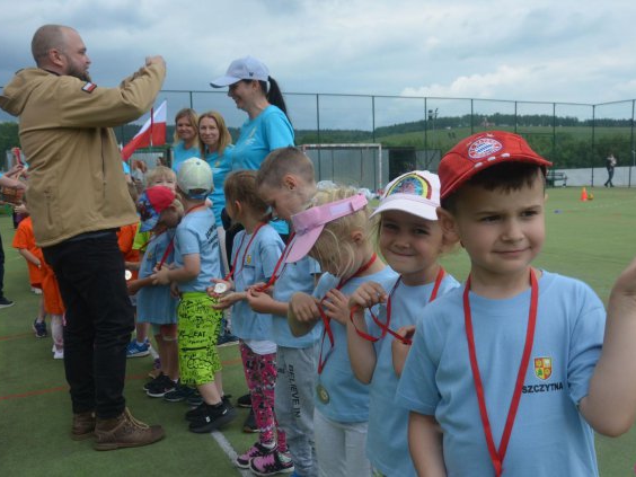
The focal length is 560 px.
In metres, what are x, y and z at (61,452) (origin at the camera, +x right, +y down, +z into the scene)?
(-1.57, 1.31, 3.49)

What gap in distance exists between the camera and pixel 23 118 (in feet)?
10.8

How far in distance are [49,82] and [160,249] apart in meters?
1.43

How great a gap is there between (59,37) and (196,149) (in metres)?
2.13

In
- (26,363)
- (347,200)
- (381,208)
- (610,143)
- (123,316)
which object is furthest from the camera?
(610,143)

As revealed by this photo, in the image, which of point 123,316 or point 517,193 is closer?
point 517,193

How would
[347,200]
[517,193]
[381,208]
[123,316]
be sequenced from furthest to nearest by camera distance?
[123,316], [347,200], [381,208], [517,193]

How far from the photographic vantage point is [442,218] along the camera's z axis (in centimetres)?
140

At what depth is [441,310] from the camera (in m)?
1.39

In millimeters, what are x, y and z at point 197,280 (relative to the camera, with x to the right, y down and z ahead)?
(-788, 274, 3713)

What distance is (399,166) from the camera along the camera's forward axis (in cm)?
3071

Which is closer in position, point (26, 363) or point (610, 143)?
point (26, 363)

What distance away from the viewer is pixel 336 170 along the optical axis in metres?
28.8

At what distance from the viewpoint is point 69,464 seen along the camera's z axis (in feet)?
11.0

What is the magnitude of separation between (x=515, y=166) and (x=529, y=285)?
0.94 feet

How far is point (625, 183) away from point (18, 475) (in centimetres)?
3598

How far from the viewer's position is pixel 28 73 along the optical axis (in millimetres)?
3267

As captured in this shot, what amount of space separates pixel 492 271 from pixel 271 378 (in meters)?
2.18

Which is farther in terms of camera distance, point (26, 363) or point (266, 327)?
point (26, 363)

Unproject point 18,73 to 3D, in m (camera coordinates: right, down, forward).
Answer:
(-1.74, -0.96, 3.31)

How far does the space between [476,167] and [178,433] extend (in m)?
3.09

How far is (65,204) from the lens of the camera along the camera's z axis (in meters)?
3.21

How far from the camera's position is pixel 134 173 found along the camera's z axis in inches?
498
